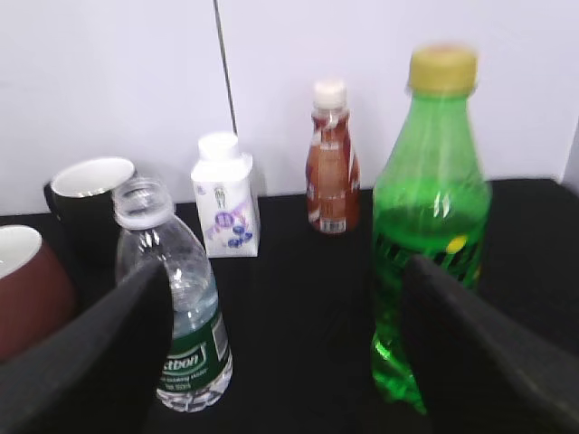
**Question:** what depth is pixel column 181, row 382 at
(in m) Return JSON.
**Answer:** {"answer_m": 0.273}

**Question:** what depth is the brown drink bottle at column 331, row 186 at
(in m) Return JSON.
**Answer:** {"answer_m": 0.430}

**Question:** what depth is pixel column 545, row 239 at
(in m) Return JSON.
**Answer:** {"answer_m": 0.384}

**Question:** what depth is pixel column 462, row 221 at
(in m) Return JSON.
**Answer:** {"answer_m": 0.209}

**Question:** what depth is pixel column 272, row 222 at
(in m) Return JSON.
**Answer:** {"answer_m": 0.456}

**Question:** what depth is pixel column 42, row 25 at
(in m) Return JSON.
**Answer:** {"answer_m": 0.444}

